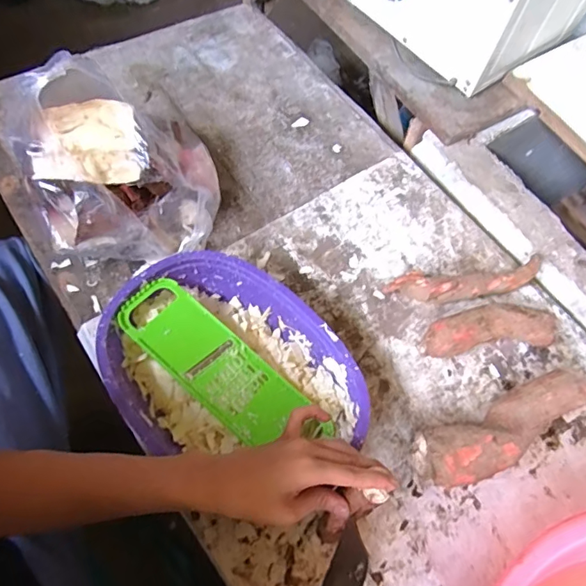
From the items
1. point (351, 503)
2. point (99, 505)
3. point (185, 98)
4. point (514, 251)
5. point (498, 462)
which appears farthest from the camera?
point (185, 98)

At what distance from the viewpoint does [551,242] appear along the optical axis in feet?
2.28

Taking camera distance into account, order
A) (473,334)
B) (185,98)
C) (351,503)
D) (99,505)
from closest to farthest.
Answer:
(99,505) → (351,503) → (473,334) → (185,98)

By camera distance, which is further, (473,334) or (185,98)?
(185,98)

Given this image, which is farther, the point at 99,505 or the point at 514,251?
the point at 514,251

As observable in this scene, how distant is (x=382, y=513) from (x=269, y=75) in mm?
699

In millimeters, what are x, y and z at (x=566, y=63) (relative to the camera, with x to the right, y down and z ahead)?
(462, -388, 810)

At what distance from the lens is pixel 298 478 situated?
412 millimetres

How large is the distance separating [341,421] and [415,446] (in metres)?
0.09

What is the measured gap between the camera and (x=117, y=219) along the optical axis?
1.880 feet

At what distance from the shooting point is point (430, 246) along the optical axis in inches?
27.19

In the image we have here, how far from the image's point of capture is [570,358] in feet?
2.07

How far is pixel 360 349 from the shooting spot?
1.995 ft

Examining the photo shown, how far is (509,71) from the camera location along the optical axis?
791 mm

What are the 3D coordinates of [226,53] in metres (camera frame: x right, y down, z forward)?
(-0.118, -0.426, 0.852)

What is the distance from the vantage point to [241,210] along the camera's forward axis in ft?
2.27

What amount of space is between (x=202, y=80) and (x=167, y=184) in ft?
0.98

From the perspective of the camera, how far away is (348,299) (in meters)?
0.64

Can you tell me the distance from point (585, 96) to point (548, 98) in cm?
6.8

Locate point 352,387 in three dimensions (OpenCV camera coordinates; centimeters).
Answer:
(6.3, 10.1, 51.3)

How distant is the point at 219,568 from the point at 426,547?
218mm

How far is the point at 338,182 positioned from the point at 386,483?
17.90 inches
